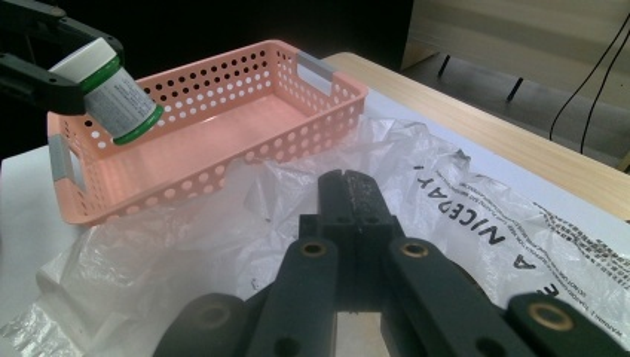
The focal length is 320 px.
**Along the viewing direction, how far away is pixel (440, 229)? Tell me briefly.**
In camera coordinates, pixel (440, 229) has a depth of 28.3cm.

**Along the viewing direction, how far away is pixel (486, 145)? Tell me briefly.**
In camera coordinates, pixel (486, 145) has a depth of 41.7cm.

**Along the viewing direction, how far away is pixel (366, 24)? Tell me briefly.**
In camera coordinates, pixel (366, 24) has a depth of 117.5cm.

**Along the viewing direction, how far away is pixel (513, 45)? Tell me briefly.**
In camera coordinates, pixel (513, 45) has a depth of 130.6cm.

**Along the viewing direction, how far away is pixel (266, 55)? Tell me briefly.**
In camera coordinates, pixel (266, 55) has a depth of 47.2cm.

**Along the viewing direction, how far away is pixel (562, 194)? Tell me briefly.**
In camera coordinates, pixel (562, 194) has a depth of 32.9cm.

